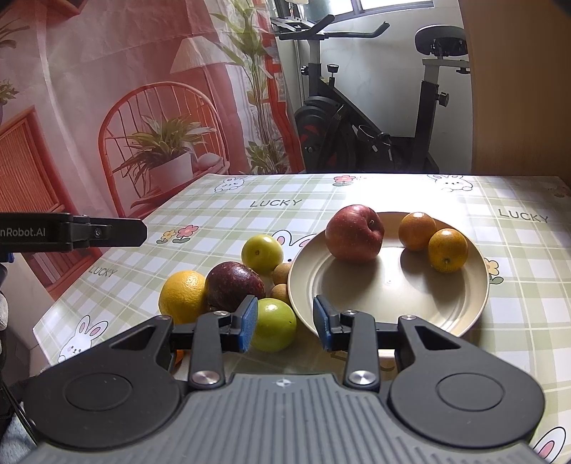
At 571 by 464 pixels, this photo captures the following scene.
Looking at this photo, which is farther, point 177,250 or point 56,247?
point 177,250

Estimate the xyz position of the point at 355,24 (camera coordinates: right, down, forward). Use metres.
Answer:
(0.370, -1.084, 1.003)

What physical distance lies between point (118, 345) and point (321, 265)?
0.243 m

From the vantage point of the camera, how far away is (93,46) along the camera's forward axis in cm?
45.5

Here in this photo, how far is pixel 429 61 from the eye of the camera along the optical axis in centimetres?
66.5

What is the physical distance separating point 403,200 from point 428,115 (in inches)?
26.08

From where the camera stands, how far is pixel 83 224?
120mm

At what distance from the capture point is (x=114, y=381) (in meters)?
0.048

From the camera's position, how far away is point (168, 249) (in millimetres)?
413

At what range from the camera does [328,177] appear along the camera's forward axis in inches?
20.22

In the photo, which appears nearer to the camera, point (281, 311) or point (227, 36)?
point (281, 311)

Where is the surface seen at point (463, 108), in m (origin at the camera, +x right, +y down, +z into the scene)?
(0.821, -0.583, 0.906)

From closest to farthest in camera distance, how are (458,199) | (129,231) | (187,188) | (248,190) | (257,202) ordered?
(129,231) → (458,199) → (257,202) → (248,190) → (187,188)

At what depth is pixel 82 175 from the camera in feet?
1.826

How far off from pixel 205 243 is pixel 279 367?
252 mm

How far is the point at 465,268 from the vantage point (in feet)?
0.736

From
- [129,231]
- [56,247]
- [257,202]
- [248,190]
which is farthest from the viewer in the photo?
[248,190]

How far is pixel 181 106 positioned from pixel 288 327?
76.9 cm

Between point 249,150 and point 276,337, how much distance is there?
92.0 cm

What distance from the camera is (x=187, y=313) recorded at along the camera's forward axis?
0.235 meters

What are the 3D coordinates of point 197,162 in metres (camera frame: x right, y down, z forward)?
(-0.273, -0.236, 0.794)

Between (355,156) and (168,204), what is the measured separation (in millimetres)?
921

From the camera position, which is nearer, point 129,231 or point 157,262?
point 129,231
